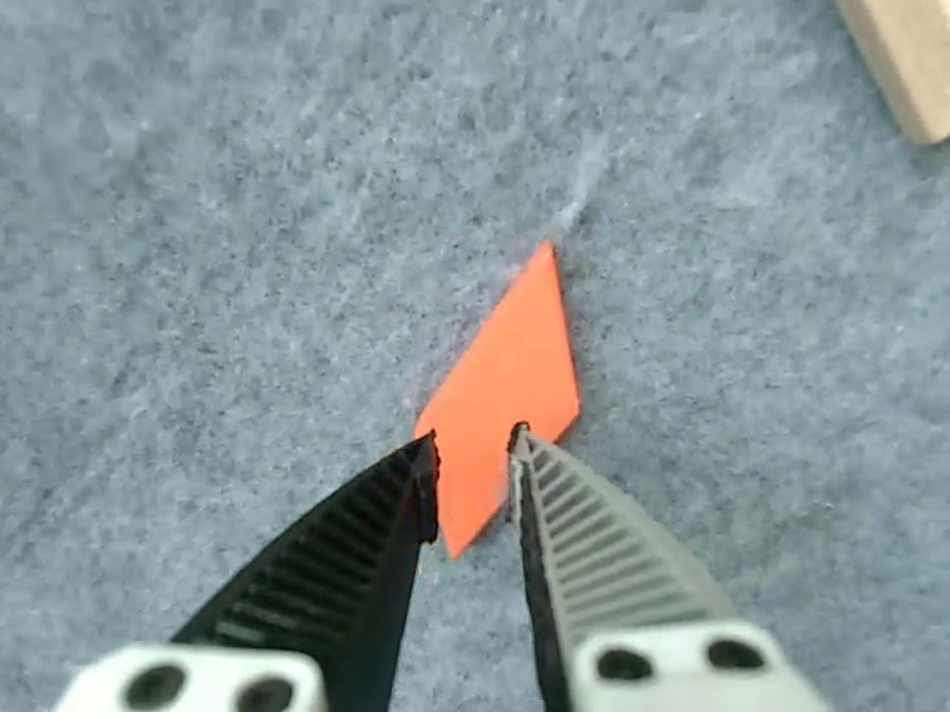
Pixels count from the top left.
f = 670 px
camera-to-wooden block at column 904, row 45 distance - 4.2 inches.
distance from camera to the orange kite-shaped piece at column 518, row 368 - 5.4 inches.
